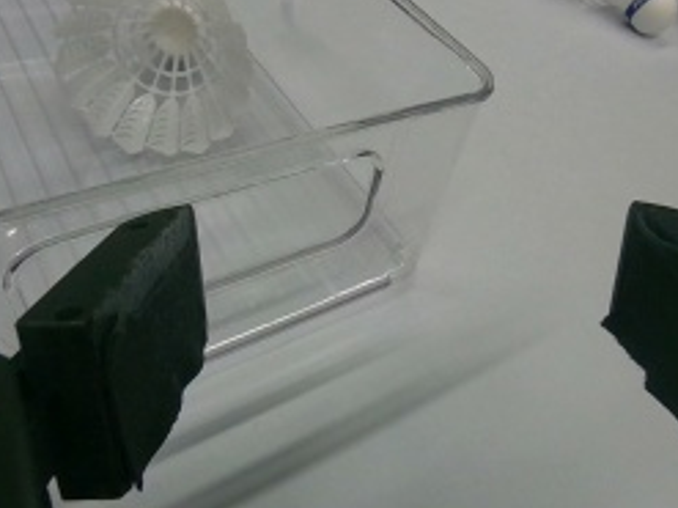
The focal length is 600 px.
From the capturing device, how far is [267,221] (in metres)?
0.214

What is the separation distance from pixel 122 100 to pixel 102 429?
18.6cm

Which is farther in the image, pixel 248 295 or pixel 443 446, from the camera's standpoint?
pixel 248 295

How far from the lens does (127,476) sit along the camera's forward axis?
0.246 feet

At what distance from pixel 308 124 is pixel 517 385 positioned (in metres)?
0.137

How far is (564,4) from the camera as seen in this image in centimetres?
37.3

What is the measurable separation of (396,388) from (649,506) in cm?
8.0

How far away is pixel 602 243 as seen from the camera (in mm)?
233

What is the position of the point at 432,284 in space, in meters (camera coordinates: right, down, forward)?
(0.033, 0.011, 0.207)

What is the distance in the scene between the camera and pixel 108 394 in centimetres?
7.1

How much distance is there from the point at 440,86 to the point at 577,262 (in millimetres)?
97

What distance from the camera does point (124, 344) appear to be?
74 millimetres

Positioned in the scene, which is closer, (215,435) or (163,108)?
(215,435)

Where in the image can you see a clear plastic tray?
[391, 91]

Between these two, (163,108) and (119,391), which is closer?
(119,391)

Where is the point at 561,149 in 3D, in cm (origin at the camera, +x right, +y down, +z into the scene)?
(10.3, -4.8, 27.0)

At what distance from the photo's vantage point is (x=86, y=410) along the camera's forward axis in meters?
0.071

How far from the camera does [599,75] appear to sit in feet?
1.055
